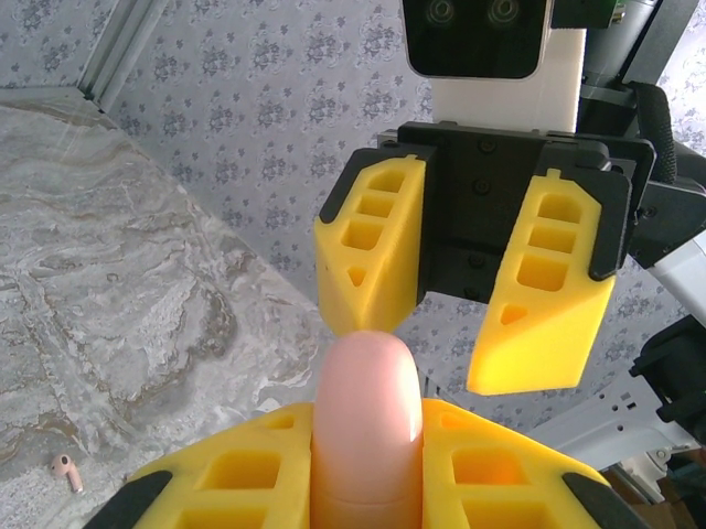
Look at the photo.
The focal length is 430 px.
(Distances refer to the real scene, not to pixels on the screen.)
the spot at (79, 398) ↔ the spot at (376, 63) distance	544 mm
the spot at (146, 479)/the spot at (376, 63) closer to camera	the spot at (146, 479)
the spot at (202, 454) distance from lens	68 mm
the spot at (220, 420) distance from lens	464 mm
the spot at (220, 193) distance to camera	748 mm
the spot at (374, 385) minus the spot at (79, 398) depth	-309 mm
